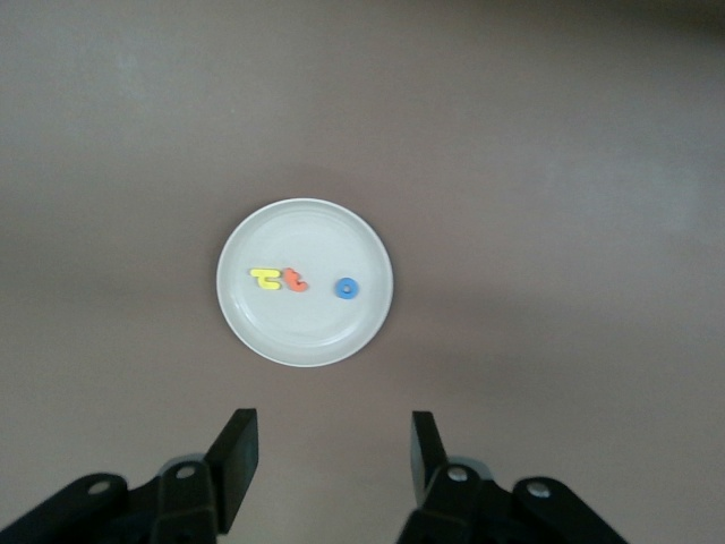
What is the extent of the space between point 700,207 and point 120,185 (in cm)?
68.6

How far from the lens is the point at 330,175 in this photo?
499mm

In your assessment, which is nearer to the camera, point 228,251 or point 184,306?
point 228,251

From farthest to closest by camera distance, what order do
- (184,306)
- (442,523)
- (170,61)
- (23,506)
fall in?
(23,506) → (184,306) → (170,61) → (442,523)

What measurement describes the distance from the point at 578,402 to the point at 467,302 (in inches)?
8.32

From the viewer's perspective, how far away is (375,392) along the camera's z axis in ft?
1.831

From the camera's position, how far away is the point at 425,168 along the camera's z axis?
50.3 centimetres

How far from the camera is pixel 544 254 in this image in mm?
533

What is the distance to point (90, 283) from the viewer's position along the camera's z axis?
50.9cm

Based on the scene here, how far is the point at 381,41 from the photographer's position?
0.471 meters

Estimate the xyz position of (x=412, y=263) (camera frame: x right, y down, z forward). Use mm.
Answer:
(57, -12, 526)

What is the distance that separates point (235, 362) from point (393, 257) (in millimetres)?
233

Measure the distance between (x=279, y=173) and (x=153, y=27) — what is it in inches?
7.72

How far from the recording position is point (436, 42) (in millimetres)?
475

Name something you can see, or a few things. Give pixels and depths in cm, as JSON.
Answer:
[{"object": "beige plate", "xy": [258, 329], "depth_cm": 52.4}]

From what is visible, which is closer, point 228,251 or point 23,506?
point 228,251

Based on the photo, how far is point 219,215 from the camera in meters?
0.501

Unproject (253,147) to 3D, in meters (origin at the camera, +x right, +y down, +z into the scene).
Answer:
(-0.125, -0.140, 0.488)
